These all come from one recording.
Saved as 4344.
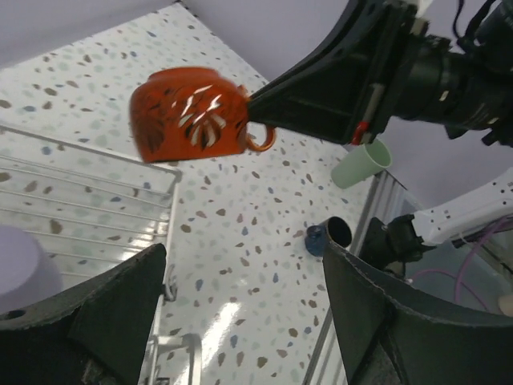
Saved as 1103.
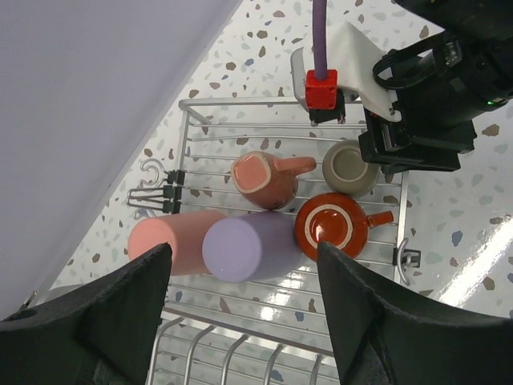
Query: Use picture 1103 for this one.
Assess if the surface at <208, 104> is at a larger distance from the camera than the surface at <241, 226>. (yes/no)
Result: yes
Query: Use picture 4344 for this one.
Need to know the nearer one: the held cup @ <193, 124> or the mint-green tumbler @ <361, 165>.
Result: the held cup
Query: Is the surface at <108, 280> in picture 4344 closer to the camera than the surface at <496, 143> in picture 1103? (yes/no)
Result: yes
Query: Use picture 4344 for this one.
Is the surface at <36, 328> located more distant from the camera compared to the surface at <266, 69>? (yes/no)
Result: no
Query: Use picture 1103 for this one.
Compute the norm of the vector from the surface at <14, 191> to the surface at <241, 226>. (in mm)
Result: approximately 374 millimetres
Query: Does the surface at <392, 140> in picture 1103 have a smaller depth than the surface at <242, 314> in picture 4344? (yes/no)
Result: yes
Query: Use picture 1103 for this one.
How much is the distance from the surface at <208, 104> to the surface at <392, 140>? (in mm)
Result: approximately 257 millimetres
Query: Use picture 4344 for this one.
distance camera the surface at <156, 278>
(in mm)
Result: approximately 134 millimetres
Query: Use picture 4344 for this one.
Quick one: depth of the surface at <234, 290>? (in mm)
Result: approximately 527 millimetres
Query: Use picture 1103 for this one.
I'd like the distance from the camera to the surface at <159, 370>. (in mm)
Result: approximately 477 millimetres
